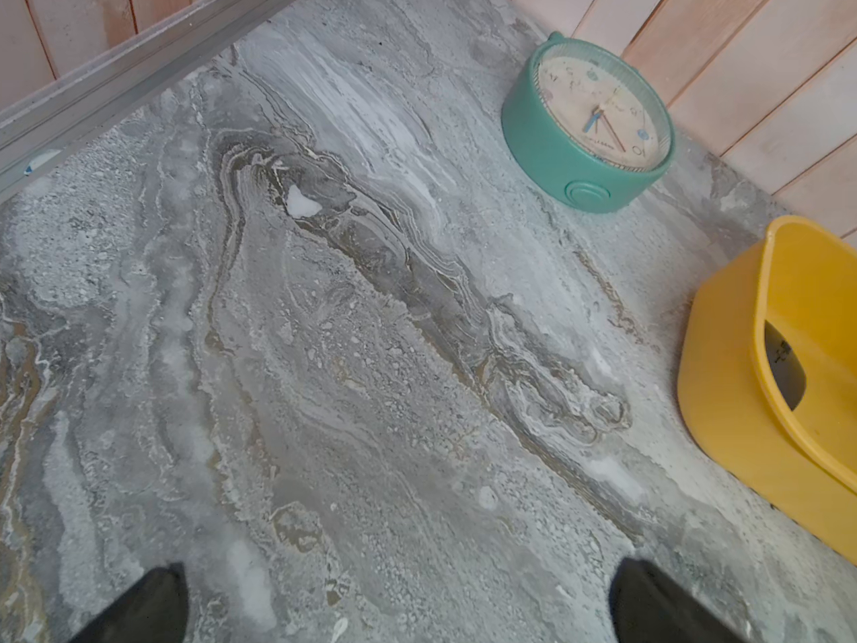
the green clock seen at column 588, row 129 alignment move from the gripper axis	0.13 meters to the right; 0.06 meters up.
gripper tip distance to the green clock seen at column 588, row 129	0.31 meters.
